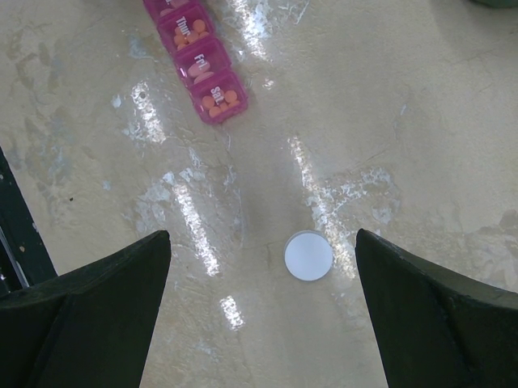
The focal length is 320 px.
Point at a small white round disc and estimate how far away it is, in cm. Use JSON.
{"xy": [307, 255], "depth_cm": 25.4}
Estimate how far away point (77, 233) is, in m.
0.269
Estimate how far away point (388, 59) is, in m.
0.258
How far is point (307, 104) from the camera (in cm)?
26.1
